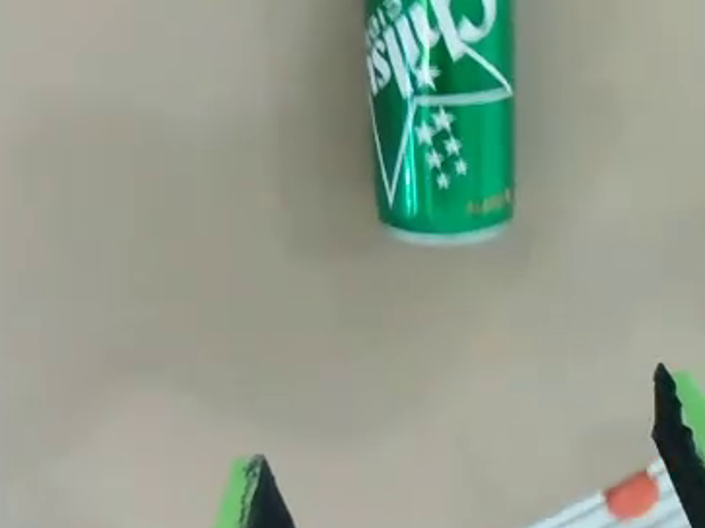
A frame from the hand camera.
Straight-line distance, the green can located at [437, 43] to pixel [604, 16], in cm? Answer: Approximately 9.3 cm.
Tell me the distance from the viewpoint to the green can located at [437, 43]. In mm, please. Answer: About 218 mm from the camera.
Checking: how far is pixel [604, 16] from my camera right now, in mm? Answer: Roughly 263 mm.
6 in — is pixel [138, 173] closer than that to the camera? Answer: no
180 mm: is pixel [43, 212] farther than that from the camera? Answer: yes
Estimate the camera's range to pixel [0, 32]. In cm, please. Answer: About 25.0 cm.
